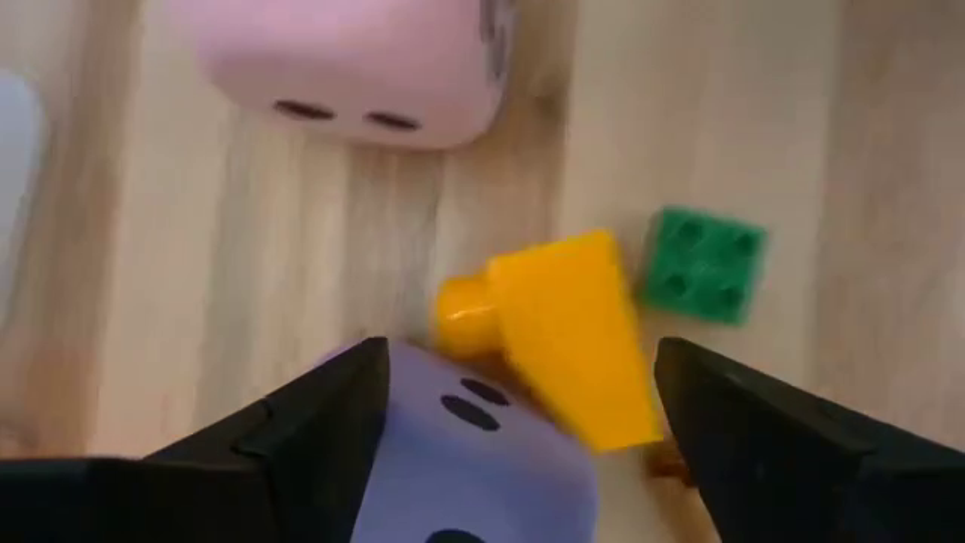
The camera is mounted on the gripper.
Question: Along the approach direction, how far must the gripper still advance to reach the green brick seen at 704,264?
Answer: The approach depth from the fingertips to the green brick seen at 704,264 is about 1.7 inches.

Question: I need to know whether the yellow brick seen at 566,355 is less than 0.6 inches from the hand's fingertips. Write 1 for yes and 0 for no.
Answer: 0

Question: sideways move needed to align with the green brick seen at 704,264?
Answer: Relative to the jaws, the side-to-side position of the green brick seen at 704,264 is 2.2 inches to the right.

Question: Please say whether the purple die lies to the right of the robot's hand. Write 1 for yes and 0 for no.
Answer: 0

